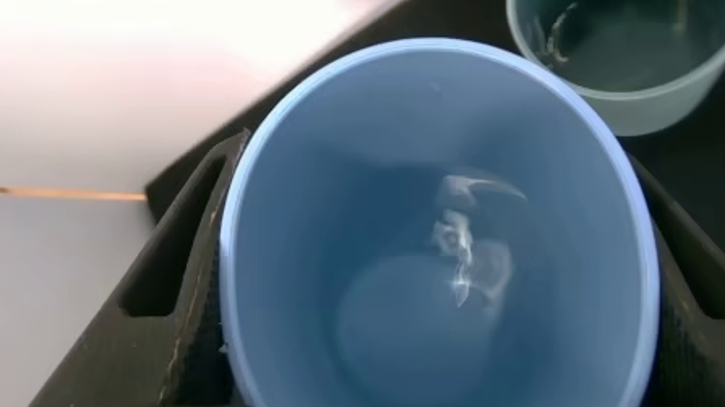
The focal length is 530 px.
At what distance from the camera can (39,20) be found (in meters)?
0.225

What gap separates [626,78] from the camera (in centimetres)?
23.0

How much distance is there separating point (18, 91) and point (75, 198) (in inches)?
4.22

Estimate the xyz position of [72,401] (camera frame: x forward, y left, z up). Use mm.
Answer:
(66, 36, -24)

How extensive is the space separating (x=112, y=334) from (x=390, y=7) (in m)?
0.263

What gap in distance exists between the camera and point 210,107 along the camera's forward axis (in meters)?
0.325

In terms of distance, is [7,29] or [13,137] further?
[13,137]

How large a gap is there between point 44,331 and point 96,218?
80mm

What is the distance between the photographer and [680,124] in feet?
0.753

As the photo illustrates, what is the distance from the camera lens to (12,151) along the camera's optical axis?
0.957 feet

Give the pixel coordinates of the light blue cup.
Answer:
(435, 260)

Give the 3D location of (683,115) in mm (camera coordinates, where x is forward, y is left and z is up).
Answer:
(224, -140, 38)

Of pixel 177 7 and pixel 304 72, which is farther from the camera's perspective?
pixel 304 72

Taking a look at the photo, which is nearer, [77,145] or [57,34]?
[57,34]

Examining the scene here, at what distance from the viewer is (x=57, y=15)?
22.7cm

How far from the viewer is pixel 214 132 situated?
347mm

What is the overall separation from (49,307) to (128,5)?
0.618 feet

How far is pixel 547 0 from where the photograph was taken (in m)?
0.208
